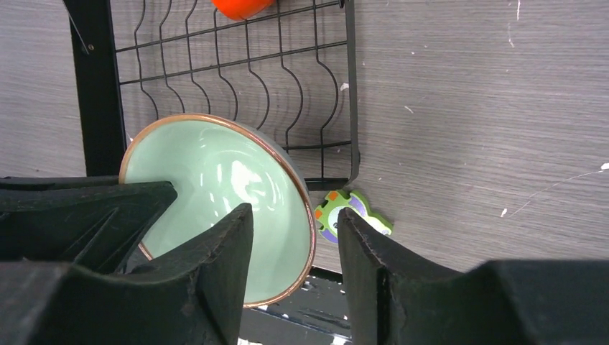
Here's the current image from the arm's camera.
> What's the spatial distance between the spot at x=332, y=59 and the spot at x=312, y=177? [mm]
Best guess: 119mm.
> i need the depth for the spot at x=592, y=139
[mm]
The camera is 246mm from the spot at x=592, y=139.
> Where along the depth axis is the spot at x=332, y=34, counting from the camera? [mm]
It's roughly 300mm from the lens.
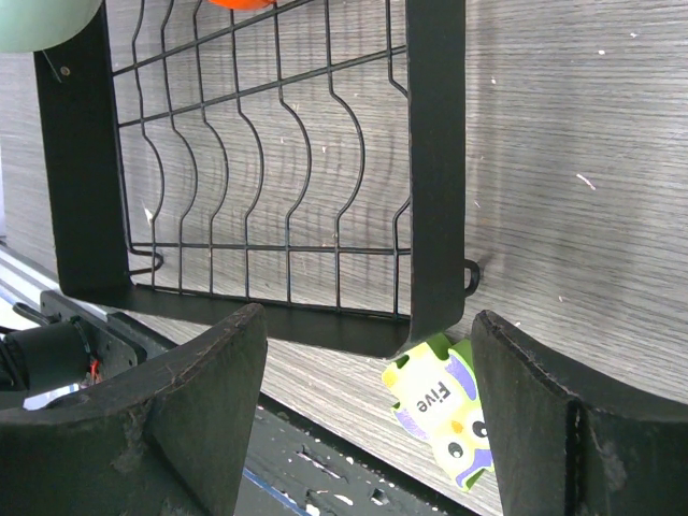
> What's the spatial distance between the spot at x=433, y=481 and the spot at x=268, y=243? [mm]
Best guess: 176mm.
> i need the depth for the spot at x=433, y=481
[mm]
The camera is 251mm from the spot at x=433, y=481.
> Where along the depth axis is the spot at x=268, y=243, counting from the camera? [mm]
It's roughly 310mm from the lens.
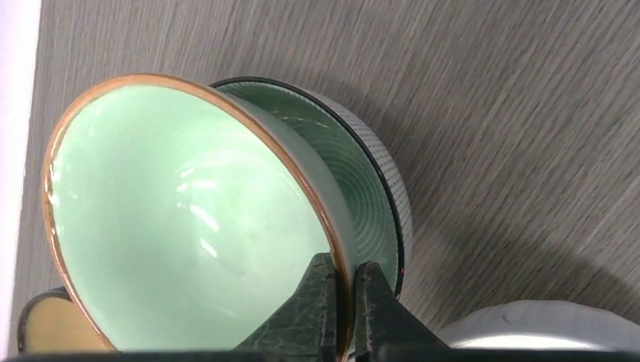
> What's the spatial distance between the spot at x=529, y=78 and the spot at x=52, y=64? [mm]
Best guess: 283mm.
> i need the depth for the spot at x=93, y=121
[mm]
The camera is 153mm from the spot at x=93, y=121.
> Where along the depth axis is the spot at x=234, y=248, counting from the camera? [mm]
It's roughly 180mm from the lens.
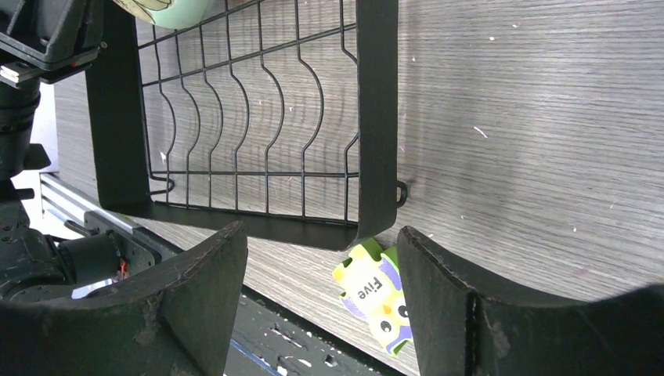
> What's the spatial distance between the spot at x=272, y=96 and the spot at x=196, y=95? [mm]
Best guess: 106mm.
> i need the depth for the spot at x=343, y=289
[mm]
The camera is 261mm from the spot at x=343, y=289.
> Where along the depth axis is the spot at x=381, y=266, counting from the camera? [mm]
It's roughly 218mm from the lens.
